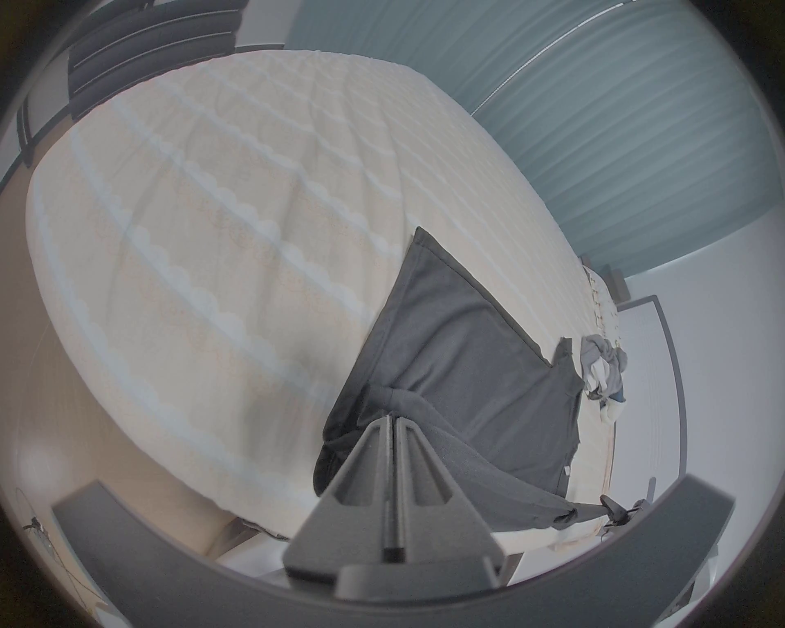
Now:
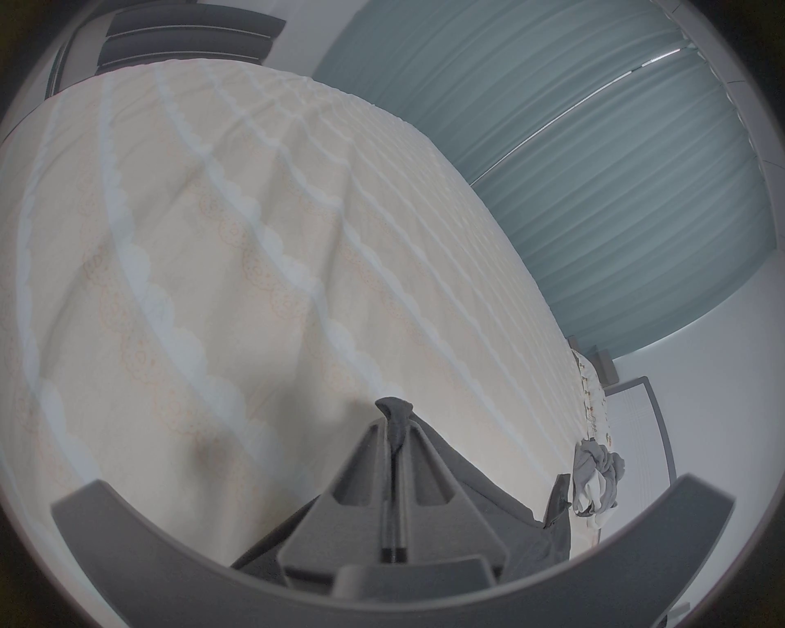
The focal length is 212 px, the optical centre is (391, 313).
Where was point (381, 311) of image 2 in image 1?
[429, 211]
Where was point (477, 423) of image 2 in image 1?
[491, 277]
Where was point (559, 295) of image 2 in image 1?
[569, 215]
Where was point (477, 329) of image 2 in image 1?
[485, 227]
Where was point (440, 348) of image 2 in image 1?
[463, 232]
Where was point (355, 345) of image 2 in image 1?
[422, 225]
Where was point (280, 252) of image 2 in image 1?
[379, 183]
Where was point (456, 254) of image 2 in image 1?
[465, 179]
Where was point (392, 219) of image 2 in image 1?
[421, 159]
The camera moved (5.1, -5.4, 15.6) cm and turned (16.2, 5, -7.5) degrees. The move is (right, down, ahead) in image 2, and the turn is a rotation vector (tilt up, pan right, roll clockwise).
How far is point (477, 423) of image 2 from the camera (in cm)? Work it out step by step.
Same point in image 1: (491, 277)
Lens distortion: too large to triangulate
Depth by eye ≈ 19.1 cm
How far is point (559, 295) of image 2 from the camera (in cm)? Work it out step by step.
Same point in image 1: (569, 215)
Lens distortion: too large to triangulate
Depth by eye ≈ 128.4 cm
